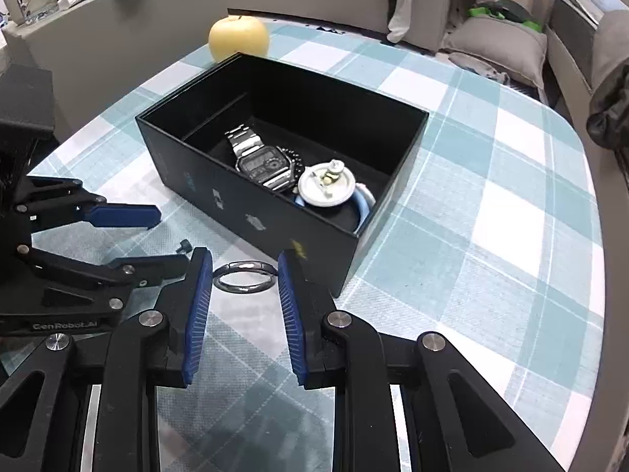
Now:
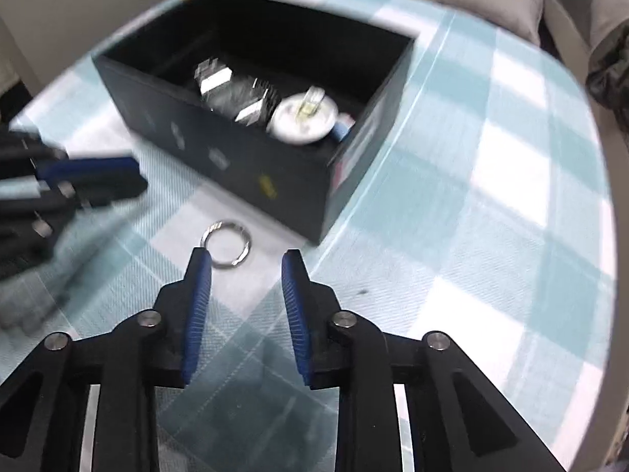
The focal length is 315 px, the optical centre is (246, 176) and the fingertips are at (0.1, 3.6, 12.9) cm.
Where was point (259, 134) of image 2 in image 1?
[289, 199]
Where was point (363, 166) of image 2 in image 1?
[378, 229]
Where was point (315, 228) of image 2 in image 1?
[337, 285]
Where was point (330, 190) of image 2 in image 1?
[354, 256]
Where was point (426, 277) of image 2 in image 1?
[429, 323]
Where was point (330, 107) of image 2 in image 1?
[350, 175]
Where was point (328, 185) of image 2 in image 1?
[353, 253]
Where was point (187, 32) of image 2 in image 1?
[221, 97]
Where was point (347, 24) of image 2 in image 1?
[368, 96]
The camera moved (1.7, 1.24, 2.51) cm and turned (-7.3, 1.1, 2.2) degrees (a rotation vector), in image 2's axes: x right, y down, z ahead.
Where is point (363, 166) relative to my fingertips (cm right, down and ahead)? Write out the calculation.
In image 1: (378, 229)
Lens distortion: too large to triangulate
Depth by eye ≈ 16.3 cm
Right of the camera ≈ 6.4 cm
Down from the camera ≈ -0.5 cm
Offset = (right, down, depth) - fingertips = (6.4, -0.5, 16.3) - (0.1, 3.6, 12.9) = (6.3, -4.1, 3.4) cm
Would closing now pinch that exact spot? no
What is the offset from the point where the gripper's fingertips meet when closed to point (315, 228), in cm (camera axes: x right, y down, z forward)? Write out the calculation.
In image 1: (337, 285)
Lens distortion: too large to triangulate
Depth by eye ≈ 14.9 cm
Right of the camera = (x - centre x) · depth / focal length = (315 - 246) · 14.9 / 315 = 3.3 cm
Down from the camera = (y - centre y) · depth / focal length = (228 - 176) · 14.9 / 315 = 2.5 cm
Offset = (right, down, depth) - fingertips = (3.3, 2.5, 14.9) - (0.1, 3.6, 12.9) = (3.2, -1.1, 2.0) cm
Would closing now pinch that exact spot? no
